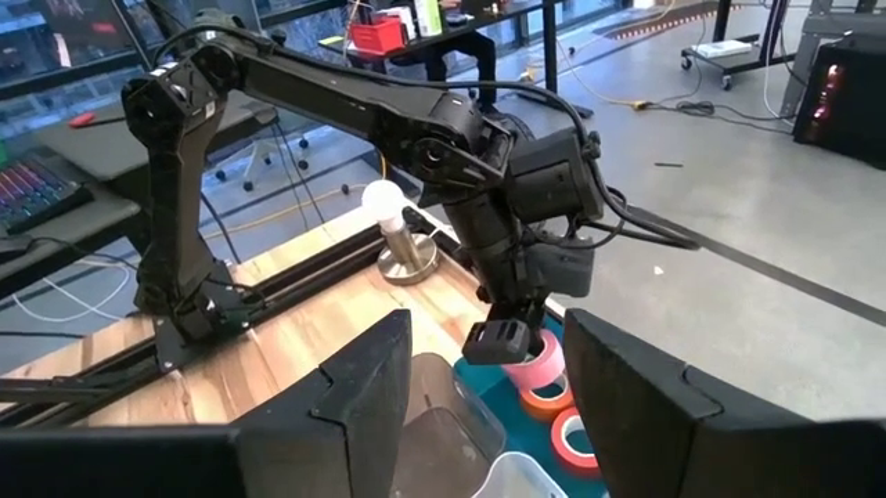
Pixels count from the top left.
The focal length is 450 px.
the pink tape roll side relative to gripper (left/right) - Right.
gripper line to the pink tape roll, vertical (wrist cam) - Down: 9 in.
